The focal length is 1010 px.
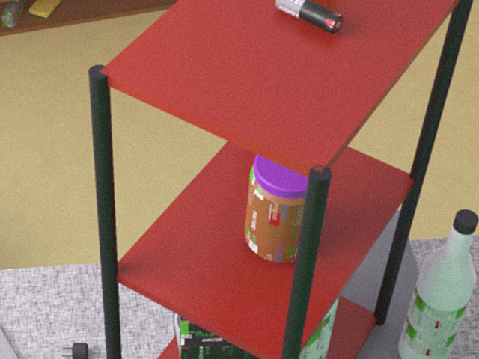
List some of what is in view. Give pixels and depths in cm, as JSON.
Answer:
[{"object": "battery", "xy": [312, 14], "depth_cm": 102.8}, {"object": "charger", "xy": [77, 351], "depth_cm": 146.6}]

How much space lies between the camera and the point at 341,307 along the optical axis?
1559mm

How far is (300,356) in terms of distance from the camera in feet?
4.586

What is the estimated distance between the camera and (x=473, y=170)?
307.7cm

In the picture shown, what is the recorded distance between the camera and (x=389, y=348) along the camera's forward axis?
152.7cm

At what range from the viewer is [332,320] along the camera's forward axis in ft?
4.568

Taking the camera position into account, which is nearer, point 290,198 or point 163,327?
point 290,198

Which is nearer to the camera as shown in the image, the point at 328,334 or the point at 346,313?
the point at 328,334

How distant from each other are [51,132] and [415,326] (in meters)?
1.864

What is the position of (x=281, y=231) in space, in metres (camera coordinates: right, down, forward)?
(0.049, 0.060, 1.169)

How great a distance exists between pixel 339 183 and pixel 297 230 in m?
0.166

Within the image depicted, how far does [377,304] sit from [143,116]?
1.752m

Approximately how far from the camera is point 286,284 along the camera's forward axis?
3.917 ft

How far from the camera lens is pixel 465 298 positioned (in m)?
1.385

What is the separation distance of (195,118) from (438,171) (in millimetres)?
2221

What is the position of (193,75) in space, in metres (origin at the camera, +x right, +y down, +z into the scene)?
(-0.044, -0.101, 0.976)

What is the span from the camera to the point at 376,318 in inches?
60.86
